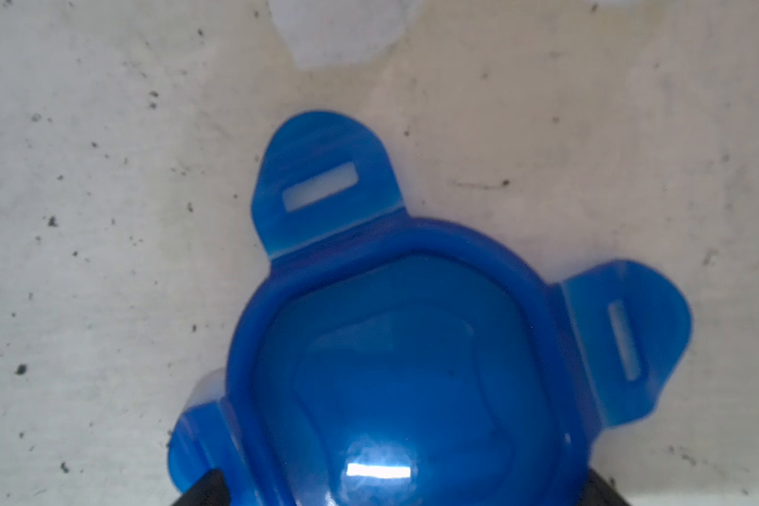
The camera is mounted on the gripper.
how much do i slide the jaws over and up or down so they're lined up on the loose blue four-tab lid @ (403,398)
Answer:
0.1 cm right and 2.5 cm up
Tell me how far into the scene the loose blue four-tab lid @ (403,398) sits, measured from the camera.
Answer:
8.5 cm
